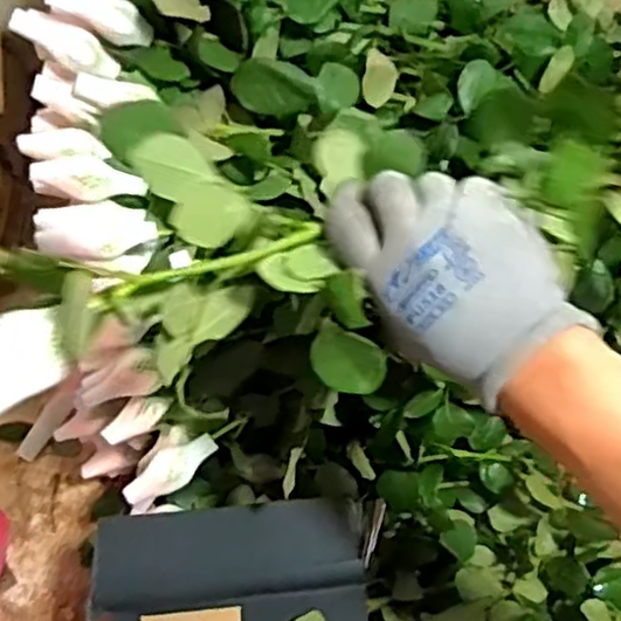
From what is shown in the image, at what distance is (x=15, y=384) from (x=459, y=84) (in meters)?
0.486

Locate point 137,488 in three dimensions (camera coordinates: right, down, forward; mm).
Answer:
(-136, 142, 613)

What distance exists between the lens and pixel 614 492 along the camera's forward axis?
351mm

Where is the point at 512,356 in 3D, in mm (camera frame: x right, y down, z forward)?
(100, 23, 374)

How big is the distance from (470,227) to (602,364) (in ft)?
0.298

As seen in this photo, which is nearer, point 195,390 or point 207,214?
point 207,214

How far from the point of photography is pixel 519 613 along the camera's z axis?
60.5cm

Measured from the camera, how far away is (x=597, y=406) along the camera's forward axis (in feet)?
1.168

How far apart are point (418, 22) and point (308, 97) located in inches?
6.69

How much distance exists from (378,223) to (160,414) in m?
0.320

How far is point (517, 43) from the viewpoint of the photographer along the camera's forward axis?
0.726 metres

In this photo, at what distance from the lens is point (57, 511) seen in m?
0.794

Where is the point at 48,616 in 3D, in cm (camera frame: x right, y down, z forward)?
(-25.2, 29.6, 73.8)

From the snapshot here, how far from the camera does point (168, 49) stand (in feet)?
2.261

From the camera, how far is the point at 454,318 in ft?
1.236

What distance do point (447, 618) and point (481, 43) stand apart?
51.9cm

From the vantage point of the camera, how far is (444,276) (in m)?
0.370

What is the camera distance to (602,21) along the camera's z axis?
816 mm

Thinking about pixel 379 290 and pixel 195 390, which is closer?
pixel 379 290

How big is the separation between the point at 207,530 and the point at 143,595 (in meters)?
0.070
